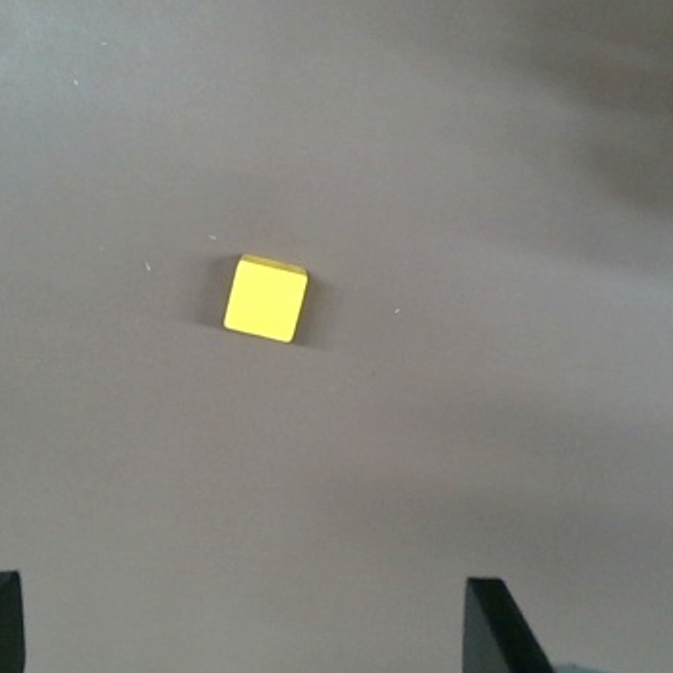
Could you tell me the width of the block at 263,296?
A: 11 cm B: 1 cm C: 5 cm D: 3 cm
C
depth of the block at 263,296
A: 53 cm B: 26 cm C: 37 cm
A
